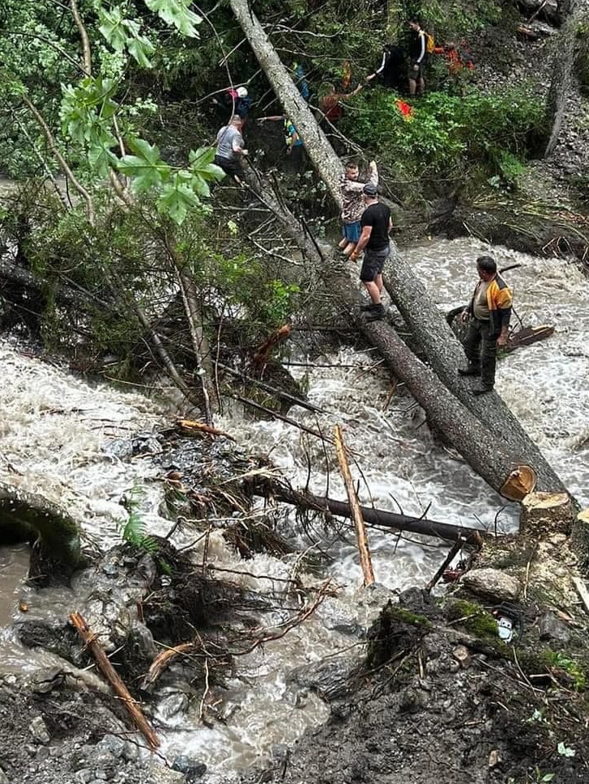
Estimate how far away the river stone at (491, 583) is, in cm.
584.8
